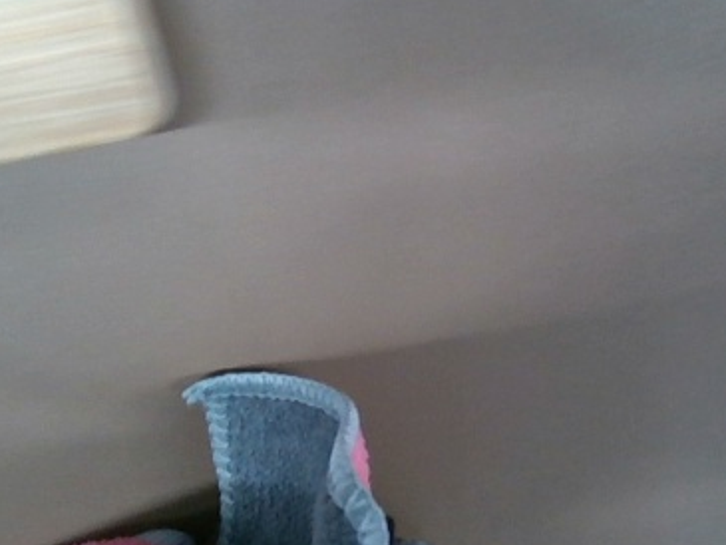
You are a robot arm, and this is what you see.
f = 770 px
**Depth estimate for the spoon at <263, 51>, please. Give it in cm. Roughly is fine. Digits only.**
not found

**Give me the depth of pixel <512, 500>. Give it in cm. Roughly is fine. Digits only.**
20

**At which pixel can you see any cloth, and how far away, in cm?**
<279, 490>, 18 centimeters

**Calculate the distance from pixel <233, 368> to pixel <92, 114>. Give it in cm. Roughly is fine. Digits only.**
7

